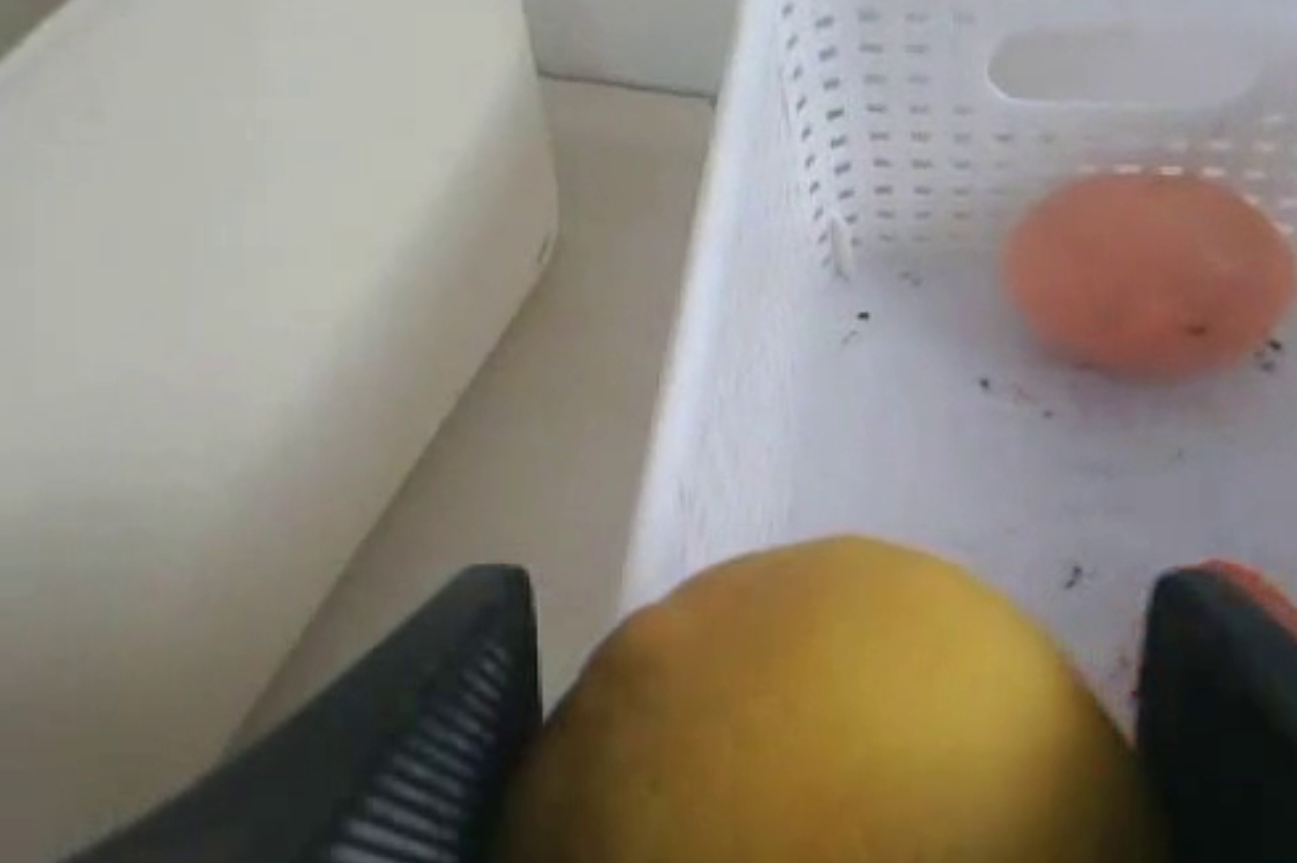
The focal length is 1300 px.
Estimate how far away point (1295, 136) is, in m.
0.272
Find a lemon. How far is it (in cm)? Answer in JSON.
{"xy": [827, 803], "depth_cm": 8.3}
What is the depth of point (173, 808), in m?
0.078
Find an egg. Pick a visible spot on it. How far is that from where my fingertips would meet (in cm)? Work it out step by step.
Where the fingertips would meet: at (850, 666), depth ≈ 12.0 cm
Egg: at (1152, 266), depth ≈ 26.6 cm
Ahead = object depth - fingertip depth = 26.6 - 12.0 = 14.6 cm
Right of the fingertips ≈ 6.4 cm
Down from the fingertips ≈ -4.1 cm
Total distance = √(ahead² + right² + down²) = √(14.6² + 6.4² + (-4.1)²) = 16.5 cm
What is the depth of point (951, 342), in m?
0.292
